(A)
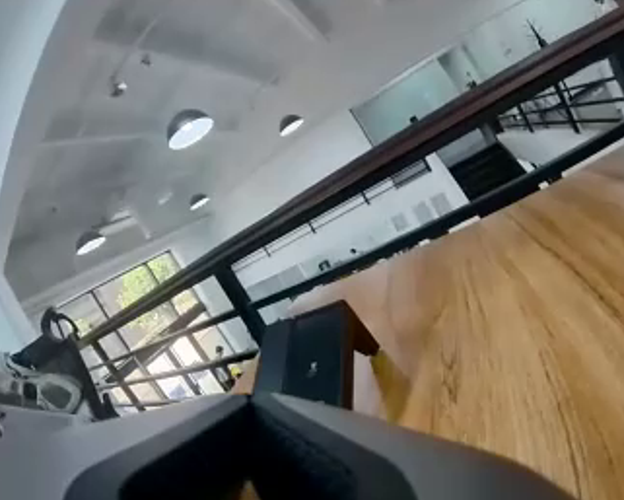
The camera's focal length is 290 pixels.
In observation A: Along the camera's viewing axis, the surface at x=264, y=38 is 403 cm out.
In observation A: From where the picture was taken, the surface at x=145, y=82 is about 310 cm away.
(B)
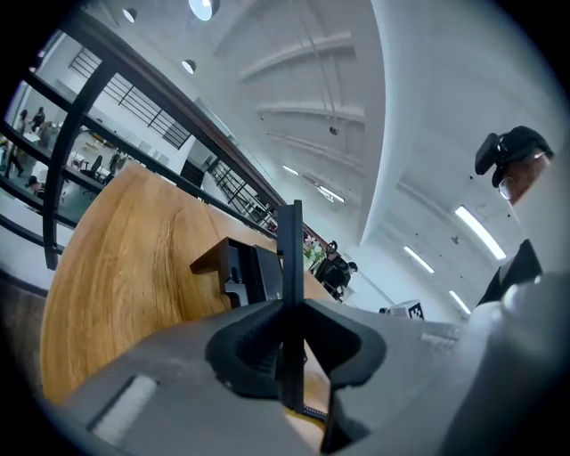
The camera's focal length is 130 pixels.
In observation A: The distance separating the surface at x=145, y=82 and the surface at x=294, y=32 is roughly 267 cm.
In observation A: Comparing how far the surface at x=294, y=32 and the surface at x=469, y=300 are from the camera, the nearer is the surface at x=469, y=300.
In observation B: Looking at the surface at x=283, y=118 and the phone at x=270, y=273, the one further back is the surface at x=283, y=118.
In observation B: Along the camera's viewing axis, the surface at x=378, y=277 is 407 cm out.
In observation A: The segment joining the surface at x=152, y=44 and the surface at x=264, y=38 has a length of 193 cm.
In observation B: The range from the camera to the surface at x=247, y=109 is 392 cm.
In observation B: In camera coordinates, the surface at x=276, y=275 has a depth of 21 cm.
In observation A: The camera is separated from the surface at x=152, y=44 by 276 cm.
